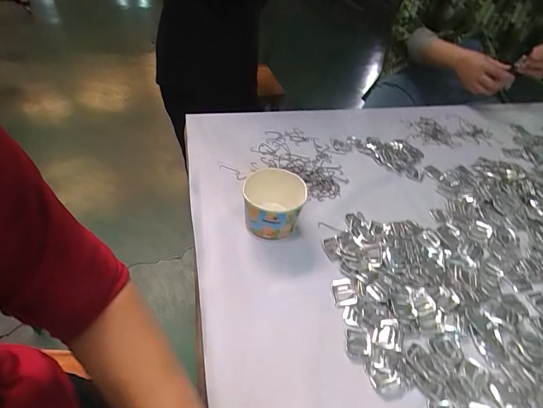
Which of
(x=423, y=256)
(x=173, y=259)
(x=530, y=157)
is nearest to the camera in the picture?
(x=423, y=256)

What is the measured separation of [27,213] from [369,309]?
0.379m

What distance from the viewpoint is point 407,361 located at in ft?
1.245

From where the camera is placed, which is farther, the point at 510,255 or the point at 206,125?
the point at 206,125

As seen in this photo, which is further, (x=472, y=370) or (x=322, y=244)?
(x=322, y=244)

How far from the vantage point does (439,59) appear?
3.454 ft

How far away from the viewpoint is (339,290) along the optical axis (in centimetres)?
44.5

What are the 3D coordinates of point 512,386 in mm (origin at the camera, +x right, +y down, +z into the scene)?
(269, 204, 371)

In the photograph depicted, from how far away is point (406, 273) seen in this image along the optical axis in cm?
46.8

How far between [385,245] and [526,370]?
212 millimetres

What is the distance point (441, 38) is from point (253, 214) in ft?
3.280

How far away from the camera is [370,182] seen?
631mm

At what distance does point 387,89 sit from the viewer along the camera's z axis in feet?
3.893

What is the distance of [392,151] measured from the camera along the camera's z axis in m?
0.716

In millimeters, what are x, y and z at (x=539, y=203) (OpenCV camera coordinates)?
(490, -1, 605)

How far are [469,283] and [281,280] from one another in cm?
26.6

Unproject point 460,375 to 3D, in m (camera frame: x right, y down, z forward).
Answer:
(0.214, 0.194, 0.376)

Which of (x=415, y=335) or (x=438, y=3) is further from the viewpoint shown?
(x=438, y=3)

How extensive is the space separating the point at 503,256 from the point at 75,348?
0.581 m

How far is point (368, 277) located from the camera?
17.77 inches

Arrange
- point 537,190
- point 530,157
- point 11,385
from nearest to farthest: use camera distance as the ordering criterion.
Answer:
point 11,385 < point 537,190 < point 530,157

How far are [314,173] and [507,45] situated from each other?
88.8 centimetres

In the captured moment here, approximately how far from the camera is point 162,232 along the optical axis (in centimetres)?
161.5
